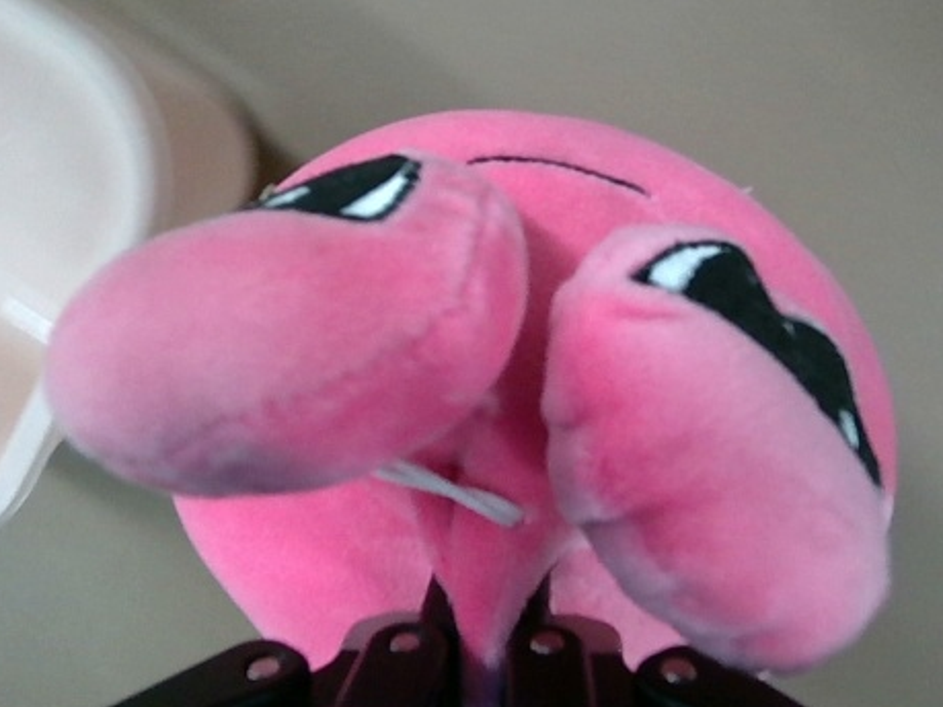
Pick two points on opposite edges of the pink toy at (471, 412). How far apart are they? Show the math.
Real size: about 10.3 cm
Endpoints: (471, 114), (471, 666)
Size in the image = 666 - 114 = 552 px
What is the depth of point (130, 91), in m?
0.286
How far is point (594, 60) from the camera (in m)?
0.396
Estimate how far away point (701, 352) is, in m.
0.105
